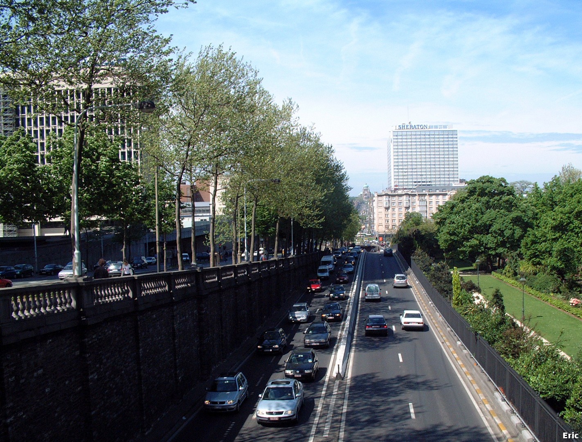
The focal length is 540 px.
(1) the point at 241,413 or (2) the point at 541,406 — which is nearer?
(2) the point at 541,406

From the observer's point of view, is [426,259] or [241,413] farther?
[426,259]

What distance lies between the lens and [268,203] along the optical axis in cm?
5341

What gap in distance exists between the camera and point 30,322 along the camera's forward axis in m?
12.7

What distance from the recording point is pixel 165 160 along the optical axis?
29922 millimetres

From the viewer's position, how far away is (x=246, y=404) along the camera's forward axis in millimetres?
23094

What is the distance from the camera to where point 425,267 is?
68438mm

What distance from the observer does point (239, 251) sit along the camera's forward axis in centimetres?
5569

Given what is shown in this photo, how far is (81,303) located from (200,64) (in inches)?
818

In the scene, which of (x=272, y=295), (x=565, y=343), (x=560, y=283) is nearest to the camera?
(x=565, y=343)

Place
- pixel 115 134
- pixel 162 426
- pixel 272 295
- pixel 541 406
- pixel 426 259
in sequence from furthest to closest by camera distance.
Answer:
pixel 426 259 → pixel 272 295 → pixel 115 134 → pixel 162 426 → pixel 541 406

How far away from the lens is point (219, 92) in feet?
106

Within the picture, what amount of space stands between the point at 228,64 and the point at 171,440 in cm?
2275

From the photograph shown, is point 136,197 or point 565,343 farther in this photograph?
point 136,197

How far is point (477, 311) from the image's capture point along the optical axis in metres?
34.9

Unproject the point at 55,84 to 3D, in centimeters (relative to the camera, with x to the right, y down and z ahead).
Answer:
(-890, -514, 2058)

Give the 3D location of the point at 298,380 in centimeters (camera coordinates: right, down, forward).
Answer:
(38, 774, 2648)

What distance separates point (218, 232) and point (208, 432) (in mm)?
59325

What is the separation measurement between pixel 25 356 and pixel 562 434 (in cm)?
1343

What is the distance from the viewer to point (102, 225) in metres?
59.4

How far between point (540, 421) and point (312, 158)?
149ft

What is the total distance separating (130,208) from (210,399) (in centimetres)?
3171

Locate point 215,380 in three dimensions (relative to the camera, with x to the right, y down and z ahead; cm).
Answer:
(-314, 663, 2262)
